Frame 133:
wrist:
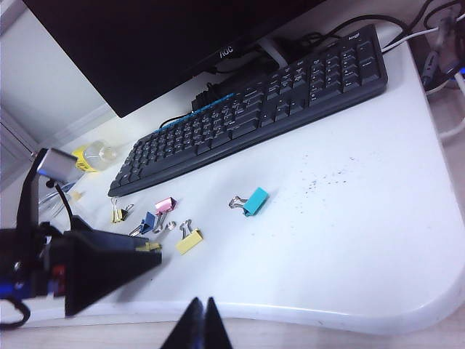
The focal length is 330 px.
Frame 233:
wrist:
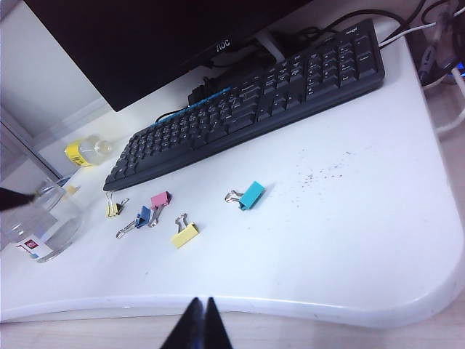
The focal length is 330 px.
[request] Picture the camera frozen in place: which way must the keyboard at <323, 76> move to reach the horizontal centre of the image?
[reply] left
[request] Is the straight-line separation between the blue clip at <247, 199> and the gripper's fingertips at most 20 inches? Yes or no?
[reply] yes
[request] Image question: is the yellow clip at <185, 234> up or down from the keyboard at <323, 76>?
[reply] down
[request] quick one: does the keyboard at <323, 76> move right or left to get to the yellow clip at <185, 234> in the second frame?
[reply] left
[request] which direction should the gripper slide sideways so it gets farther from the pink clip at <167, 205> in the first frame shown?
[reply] right
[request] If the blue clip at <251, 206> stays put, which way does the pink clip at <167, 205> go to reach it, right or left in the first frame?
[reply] right
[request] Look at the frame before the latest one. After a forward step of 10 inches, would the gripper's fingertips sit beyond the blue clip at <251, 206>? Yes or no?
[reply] yes
